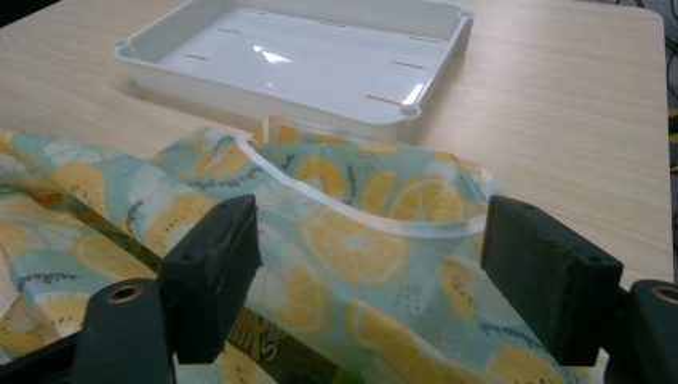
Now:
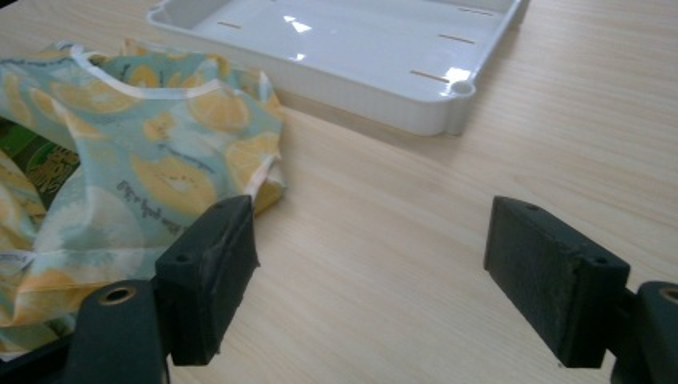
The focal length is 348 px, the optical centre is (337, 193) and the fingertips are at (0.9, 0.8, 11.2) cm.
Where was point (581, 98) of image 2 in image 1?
[518, 115]
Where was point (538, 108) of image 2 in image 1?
[480, 125]
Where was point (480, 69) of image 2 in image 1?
[426, 93]
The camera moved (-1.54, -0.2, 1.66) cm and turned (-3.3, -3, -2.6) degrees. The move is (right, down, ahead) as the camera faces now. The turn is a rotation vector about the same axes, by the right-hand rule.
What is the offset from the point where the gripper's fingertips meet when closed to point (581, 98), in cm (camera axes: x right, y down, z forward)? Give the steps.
In image 1: (518, 115)
Lens distortion: small
With the camera's turn undone = (518, 115) rotated by (3.3, 3, 2.6) degrees = (549, 100)
Disparity in x = 549 - 581 = -32 px
Pixels from centre = 549 - 337 = 212 px
Depth = (focal length * move right - pixels from centre * move ahead) / disparity = (348 * (-1.54) - 212 * 1.66) / (-32) = (-535.92 - 351.92) / (-32) = -887.84 / (-32) = 27.7 cm
Right of the camera ≈ 19.6 cm
Down from the camera ≈ -7.6 cm
From the fingertips = (right, down, depth) - fingertips = (19.6, -7.6, 27.7) - (0.9, 0.8, 11.2) = (18.7, -8.4, 16.5) cm
Is that point where the fingertips would close? no
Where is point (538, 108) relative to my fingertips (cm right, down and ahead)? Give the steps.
In image 1: (480, 125)
Lens distortion: small
With the camera's turn undone = (480, 125) rotated by (3.3, 3, 2.6) degrees = (507, 109)
Disparity in x = 507 - 538 = -31 px
Pixels from centre = 507 - 337 = 170 px
Depth = (focal length * move right - pixels from centre * move ahead) / disparity = (348 * (-1.54) - 170 * 1.66) / (-31) = (-535.92 - 282.2) / (-31) = -818.12 / (-31) = 26.4 cm
Right of the camera ≈ 15.4 cm
Down from the camera ≈ -6.5 cm
From the fingertips = (right, down, depth) - fingertips = (15.4, -6.5, 26.4) - (0.9, 0.8, 11.2) = (14.5, -7.3, 15.2) cm
Is that point where the fingertips would close? no
